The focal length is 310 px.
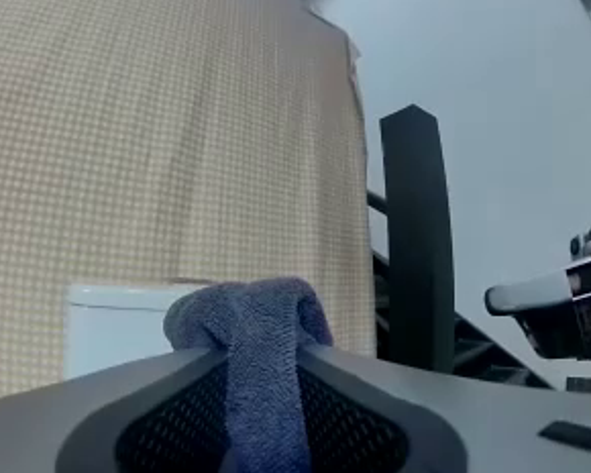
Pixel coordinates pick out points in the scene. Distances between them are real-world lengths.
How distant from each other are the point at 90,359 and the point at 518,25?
223.0cm

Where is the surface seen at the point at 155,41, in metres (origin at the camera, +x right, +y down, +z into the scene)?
(-0.357, -0.496, 0.638)

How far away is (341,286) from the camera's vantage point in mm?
912

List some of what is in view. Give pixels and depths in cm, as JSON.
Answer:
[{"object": "cloth", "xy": [265, 433], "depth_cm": 9.9}]

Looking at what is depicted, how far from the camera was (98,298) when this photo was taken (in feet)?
1.113

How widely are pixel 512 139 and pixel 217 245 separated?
1.602 metres

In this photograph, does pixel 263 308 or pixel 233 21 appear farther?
pixel 233 21

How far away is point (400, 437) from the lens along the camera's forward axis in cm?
6.6

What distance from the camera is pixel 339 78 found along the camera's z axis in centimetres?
101.8

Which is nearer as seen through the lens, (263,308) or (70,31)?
(263,308)

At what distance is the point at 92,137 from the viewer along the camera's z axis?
0.546 metres

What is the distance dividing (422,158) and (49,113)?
938 millimetres

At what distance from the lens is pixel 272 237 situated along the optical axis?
787mm

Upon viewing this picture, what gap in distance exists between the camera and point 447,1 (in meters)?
1.562

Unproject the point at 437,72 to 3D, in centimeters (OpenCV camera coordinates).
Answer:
(90.9, -98.5, 166.7)

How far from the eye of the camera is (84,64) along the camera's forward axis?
0.542 m

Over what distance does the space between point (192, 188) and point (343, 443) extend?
656 mm

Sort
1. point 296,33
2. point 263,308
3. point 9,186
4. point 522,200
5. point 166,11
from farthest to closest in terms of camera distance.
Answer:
point 522,200 → point 296,33 → point 166,11 → point 9,186 → point 263,308
